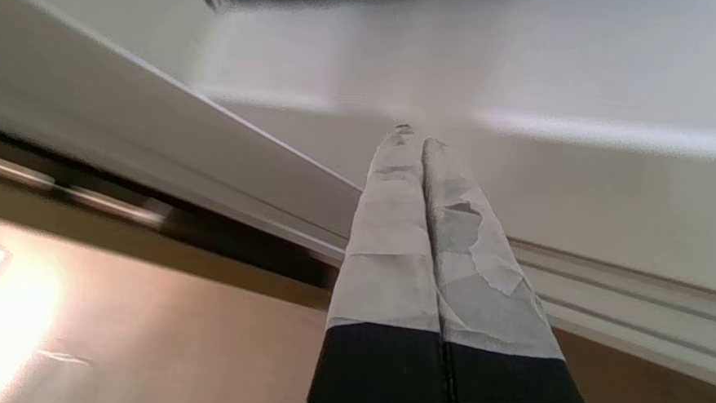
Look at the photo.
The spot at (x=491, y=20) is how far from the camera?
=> In camera coordinates, the spot at (x=491, y=20) has a depth of 14.6 inches.
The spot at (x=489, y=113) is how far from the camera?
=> In camera coordinates, the spot at (x=489, y=113) has a depth of 14.1 inches.
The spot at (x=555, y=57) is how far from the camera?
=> In camera coordinates, the spot at (x=555, y=57) has a depth of 13.1 inches.
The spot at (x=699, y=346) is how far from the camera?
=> In camera coordinates, the spot at (x=699, y=346) has a depth of 24.3 inches.
